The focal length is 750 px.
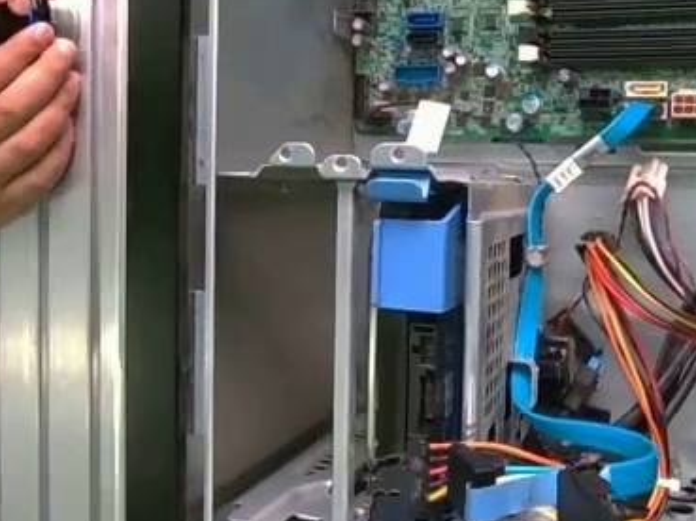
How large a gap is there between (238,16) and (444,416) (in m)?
0.169

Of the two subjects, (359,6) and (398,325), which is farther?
(359,6)

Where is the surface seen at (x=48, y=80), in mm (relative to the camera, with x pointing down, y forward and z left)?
(-103, 437, 170)

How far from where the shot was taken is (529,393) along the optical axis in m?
0.277

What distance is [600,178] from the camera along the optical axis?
337 mm

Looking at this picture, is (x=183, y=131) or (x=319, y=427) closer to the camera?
(x=183, y=131)

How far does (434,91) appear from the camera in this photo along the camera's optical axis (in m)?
0.354

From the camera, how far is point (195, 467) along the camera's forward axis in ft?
0.792

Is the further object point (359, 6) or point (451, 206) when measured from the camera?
point (359, 6)

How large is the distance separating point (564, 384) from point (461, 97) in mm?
141

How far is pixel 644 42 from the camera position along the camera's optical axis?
0.309 m

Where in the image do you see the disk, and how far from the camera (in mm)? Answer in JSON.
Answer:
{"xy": [421, 318], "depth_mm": 222}

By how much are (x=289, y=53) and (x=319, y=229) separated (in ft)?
0.275

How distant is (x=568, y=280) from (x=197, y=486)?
0.634ft

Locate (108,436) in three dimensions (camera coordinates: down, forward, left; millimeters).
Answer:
(107, 480, 145)

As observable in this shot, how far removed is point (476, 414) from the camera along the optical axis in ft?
0.743

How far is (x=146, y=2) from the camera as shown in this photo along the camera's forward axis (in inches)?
8.94

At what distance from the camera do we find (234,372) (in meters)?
0.289
